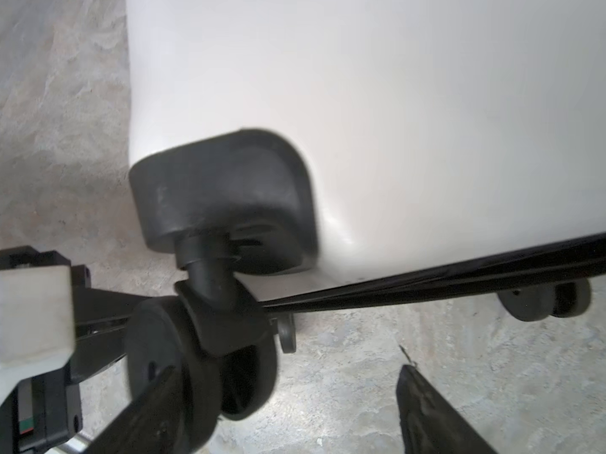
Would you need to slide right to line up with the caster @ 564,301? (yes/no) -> yes
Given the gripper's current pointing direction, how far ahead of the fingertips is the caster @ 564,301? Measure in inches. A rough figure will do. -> The caster @ 564,301: 5in.
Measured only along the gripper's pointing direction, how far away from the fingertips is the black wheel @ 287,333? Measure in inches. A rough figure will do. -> Around 6in to go.
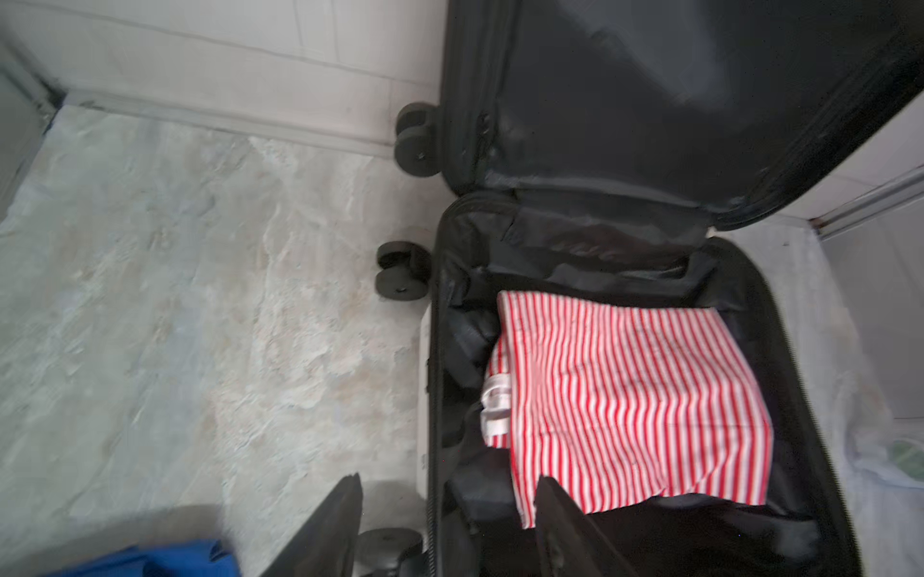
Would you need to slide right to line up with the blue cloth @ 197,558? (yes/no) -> no
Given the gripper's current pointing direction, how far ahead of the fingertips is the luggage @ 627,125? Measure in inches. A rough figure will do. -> The luggage @ 627,125: 11in.
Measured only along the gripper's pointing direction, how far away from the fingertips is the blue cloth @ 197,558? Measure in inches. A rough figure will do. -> Around 3in to go.
